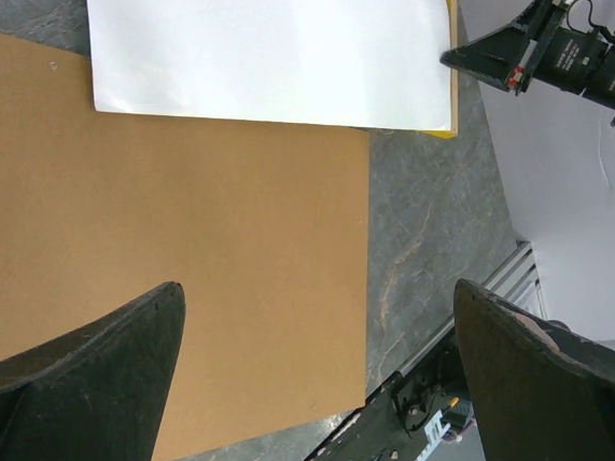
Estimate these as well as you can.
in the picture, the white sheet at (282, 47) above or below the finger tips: Above.
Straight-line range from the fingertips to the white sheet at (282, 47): 0.35m.
